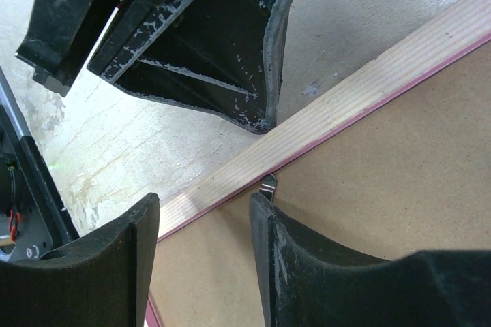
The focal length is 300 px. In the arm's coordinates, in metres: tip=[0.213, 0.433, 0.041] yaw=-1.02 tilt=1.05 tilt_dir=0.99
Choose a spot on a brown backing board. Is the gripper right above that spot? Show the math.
Brown backing board: at (387, 189)
Spot straight below the gripper: (229, 195)
Offset right in the image: about 0.077 m
Offset up in the image: about 0.007 m
Image right, in the arm's axes = (cos(yaw), sin(yaw)) = (cos(-1.02), sin(-1.02)) = (0.523, -0.852)
Image up, in the arm's axes = (-sin(yaw), cos(yaw)) = (0.852, 0.523)
Move = offset right * image right + offset up * image up = 0.077 * (0.523, -0.852) + 0.007 * (0.852, 0.523) = (0.046, -0.062) m
Target = tip + move = (0.213, 0.433) + (0.046, -0.062) = (0.259, 0.371) m
Length of the move = sqrt(0.046^2 + (-0.062)^2) = 0.077 m
Lined up (within 0.02 m)? 0.077 >= 0.02, so no
